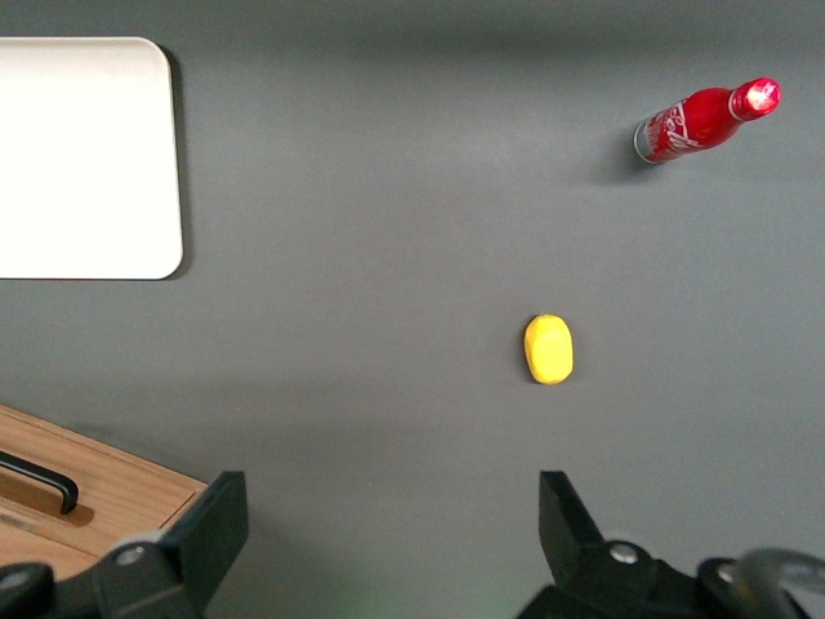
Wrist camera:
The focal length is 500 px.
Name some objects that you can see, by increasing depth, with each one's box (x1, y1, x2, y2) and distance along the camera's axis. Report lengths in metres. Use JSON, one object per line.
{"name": "red bottle", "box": [634, 77, 781, 164], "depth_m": 0.416}
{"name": "yellow oval object", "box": [525, 315, 574, 384], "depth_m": 0.543}
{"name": "wooden drawer box", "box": [0, 405, 206, 579], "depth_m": 0.553}
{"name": "white tray", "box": [0, 37, 183, 280], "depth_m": 0.568}

